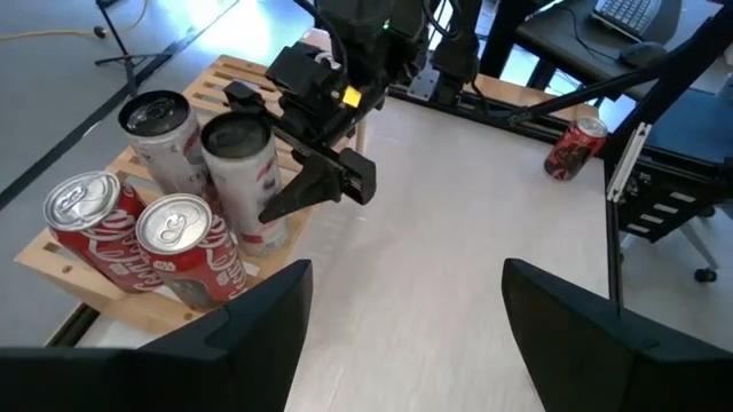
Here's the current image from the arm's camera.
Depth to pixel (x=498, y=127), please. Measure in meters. About 0.80 meters.
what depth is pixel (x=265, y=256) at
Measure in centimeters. I'd estimate 40 centimeters.
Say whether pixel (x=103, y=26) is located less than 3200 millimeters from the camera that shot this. Yes.
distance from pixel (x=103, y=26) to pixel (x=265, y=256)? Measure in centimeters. About 255 centimeters, straight-line.
